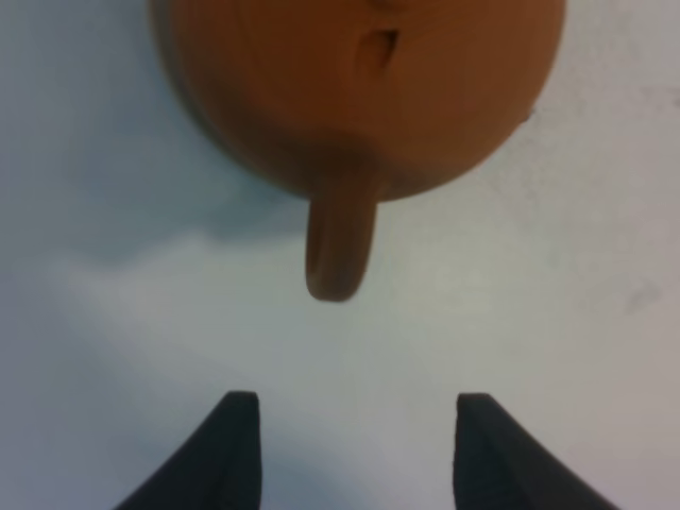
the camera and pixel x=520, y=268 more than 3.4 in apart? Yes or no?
Yes.
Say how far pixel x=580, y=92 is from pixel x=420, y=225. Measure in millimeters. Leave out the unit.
63
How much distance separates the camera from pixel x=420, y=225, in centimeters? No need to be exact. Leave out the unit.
20
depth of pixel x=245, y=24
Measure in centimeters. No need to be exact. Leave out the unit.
13
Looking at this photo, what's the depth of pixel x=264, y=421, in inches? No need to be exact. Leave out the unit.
9
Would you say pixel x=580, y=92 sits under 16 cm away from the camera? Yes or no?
No.
